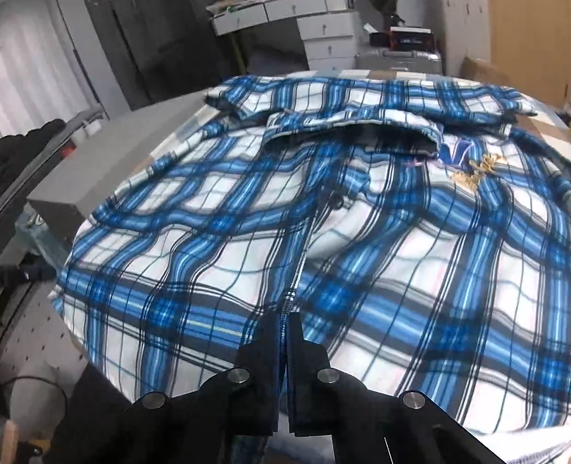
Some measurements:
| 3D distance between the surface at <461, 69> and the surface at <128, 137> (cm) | 155 |
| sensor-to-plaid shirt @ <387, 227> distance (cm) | 19 |
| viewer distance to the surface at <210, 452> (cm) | 5 |
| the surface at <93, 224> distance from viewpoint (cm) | 28 |
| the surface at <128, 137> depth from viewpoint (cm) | 42 |
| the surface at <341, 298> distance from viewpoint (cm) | 18 |
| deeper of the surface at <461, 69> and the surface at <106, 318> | surface at <461, 69> |
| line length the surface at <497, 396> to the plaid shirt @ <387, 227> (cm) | 14 |
